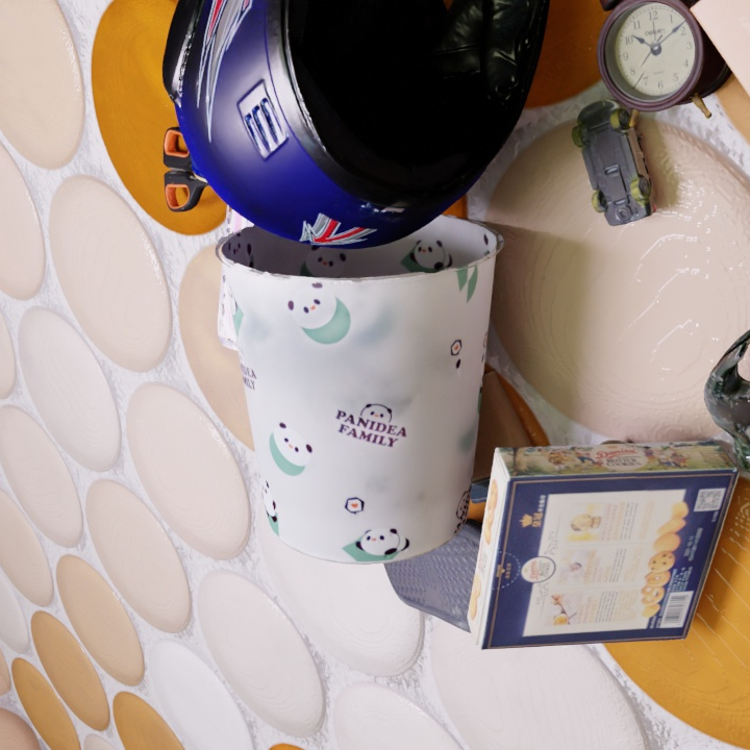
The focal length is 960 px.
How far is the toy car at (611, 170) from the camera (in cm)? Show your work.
Edges: (598, 101), (624, 225)
True span ≈ 9.2 cm
Span in pixels = √((624 - 598)² + (225 - 101)²) = 127 px
Depth = focal length · true span / span in pixels = 960 · 9.2 / 127 = 69.5 cm
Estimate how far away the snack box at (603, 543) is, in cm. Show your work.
Edges: (479, 543), (717, 543)
True span ≈ 18.9 cm
Span in pixels = 717 - 479 = 238 px
Depth = focal length · true span / span in pixels = 960 · 18.9 / 238 = 76.2 cm
